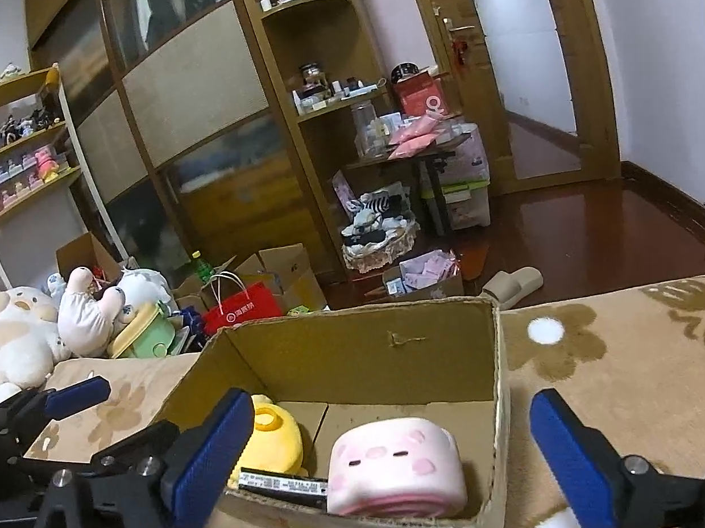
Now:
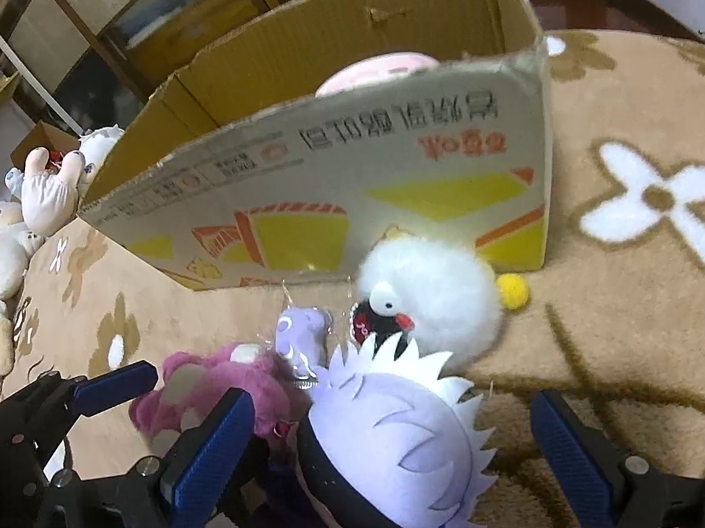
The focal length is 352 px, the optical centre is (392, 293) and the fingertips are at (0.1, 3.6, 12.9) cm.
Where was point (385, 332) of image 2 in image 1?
out of view
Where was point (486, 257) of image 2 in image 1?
out of view
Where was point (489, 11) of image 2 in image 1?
[491, 344]
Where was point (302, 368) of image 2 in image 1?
out of view
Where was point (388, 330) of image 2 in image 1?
out of view
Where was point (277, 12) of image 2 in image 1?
[315, 315]
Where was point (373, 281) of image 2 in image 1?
out of view
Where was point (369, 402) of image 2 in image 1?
out of view
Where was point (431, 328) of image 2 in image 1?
out of view
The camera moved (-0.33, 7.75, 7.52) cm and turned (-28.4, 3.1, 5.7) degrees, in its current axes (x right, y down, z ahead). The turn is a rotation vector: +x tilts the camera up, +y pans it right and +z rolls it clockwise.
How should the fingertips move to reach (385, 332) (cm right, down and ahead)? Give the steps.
Match in image 1: out of view, so can't triangulate
Estimated depth ≈ 13.9 cm
Right of the camera = (x - centre x) × depth / focal length = (385 - 392) × 13.9 / 352 = -0.3 cm
Down from the camera = (y - centre y) × depth / focal length = (332 - 293) × 13.9 / 352 = 1.5 cm
Offset = (right, down, depth) - fingertips = (-0.3, 1.5, 13.9) - (0.1, 3.6, 12.9) = (-0.4, -2.1, 1.0) cm
Is that point where the fingertips would close? maybe
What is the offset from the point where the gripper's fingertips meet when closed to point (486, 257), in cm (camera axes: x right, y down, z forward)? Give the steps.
Match in image 1: out of view, so can't triangulate
Estimated depth ≈ 14.8 cm
Right of the camera ≈ 4.1 cm
Down from the camera ≈ -1.6 cm
Offset = (right, down, depth) - fingertips = (4.1, -1.6, 14.8) - (0.1, 3.6, 12.9) = (4.0, -5.2, 1.9) cm
Is that point where the fingertips would close? no
